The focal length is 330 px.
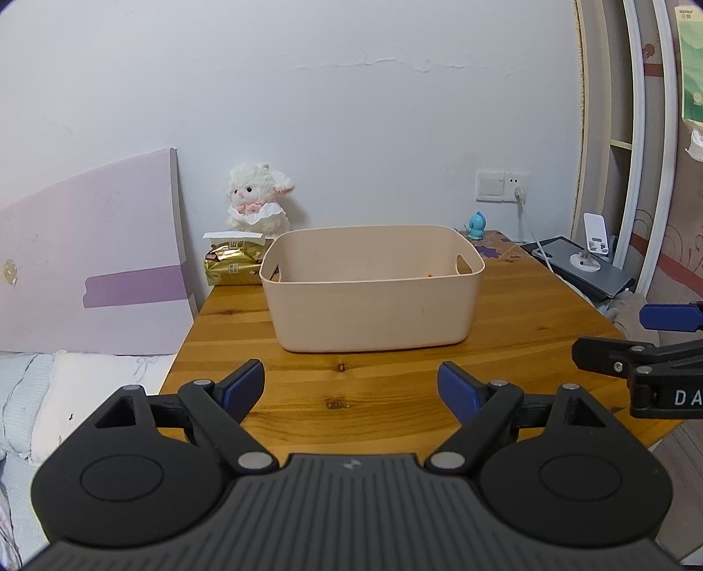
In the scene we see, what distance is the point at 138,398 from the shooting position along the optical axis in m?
0.080

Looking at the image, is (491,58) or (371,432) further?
(491,58)

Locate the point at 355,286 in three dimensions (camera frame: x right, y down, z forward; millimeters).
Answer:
(3, 0, 362)

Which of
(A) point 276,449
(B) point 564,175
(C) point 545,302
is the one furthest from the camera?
(B) point 564,175

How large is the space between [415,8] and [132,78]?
2.368ft

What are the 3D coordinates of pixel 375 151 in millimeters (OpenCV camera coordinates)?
(56, -325, 742)

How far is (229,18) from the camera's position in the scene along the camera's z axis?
1.767 feet

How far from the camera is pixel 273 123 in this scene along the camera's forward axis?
68.3cm

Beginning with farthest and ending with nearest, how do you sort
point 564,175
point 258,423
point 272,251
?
point 564,175, point 272,251, point 258,423

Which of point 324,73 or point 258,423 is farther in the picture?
point 324,73

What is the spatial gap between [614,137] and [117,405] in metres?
1.210

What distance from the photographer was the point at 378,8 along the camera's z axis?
22.30 inches

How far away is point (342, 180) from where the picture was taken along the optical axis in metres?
0.768

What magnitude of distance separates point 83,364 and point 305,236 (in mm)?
821

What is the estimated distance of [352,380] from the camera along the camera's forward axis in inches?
15.22

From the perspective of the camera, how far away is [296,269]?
1.810ft

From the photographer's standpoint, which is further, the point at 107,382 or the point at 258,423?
the point at 107,382

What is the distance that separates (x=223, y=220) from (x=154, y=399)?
767 mm

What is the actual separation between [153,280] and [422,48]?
2.872ft

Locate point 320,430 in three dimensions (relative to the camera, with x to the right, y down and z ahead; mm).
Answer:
(-34, 151, 320)

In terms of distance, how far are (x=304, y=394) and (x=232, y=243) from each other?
37.7 cm

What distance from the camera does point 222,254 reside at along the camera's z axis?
0.611 meters

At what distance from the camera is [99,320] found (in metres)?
0.729
